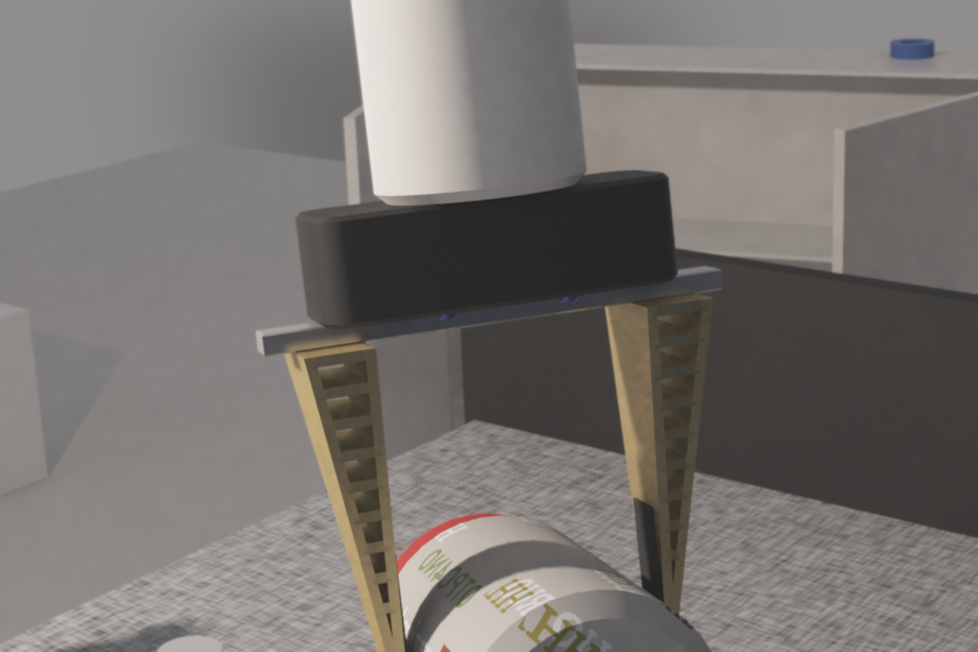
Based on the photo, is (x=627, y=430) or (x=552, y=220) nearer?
(x=552, y=220)

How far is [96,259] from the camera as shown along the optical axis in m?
5.55

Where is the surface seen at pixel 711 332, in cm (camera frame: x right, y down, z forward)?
(17.6, 0.5, 149.6)

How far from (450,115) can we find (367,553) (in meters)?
0.12

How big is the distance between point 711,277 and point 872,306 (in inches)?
35.27

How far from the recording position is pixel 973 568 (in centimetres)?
134.6

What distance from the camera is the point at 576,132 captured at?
503 mm

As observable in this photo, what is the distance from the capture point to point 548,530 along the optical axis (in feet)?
1.83

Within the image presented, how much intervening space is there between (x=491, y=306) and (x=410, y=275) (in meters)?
0.02

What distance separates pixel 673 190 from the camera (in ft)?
8.88

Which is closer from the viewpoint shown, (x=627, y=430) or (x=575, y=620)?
(x=575, y=620)

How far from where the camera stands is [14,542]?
140.72 inches

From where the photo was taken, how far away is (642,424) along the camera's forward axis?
1.743ft

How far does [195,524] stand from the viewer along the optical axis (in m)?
3.62

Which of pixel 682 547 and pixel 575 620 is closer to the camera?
pixel 575 620

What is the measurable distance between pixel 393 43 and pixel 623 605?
155 mm

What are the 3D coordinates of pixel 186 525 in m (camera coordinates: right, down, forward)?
(-0.579, 0.382, 3.619)

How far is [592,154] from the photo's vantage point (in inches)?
107.77

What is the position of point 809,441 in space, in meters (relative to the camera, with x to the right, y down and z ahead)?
(0.248, 0.090, 1.465)

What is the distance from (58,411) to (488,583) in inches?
153.45

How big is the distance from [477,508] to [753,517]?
0.707ft
